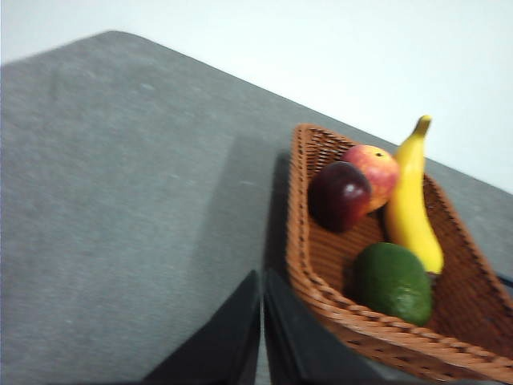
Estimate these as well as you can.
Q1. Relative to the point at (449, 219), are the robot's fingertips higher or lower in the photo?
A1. In the photo, the robot's fingertips appear lower than the point at (449, 219).

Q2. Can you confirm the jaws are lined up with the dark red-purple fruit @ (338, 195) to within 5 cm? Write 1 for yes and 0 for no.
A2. 0

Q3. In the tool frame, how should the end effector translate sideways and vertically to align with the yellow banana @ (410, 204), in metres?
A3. You'd move 0.158 m right and 0.078 m down.

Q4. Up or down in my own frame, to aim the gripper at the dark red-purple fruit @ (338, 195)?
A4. It's down.

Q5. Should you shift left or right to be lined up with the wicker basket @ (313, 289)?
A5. I'm going with right.

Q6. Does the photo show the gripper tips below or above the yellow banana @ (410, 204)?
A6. In the photo, the gripper tips are below the yellow banana @ (410, 204).

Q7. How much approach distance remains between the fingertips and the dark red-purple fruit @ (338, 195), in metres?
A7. It's 0.216 m.

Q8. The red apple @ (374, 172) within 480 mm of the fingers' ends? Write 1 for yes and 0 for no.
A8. 1

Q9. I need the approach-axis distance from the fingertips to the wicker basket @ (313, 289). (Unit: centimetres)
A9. 7.9 cm along the approach axis.

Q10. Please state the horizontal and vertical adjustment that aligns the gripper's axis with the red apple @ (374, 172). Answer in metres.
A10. Shift 0.118 m right and 0.043 m down.

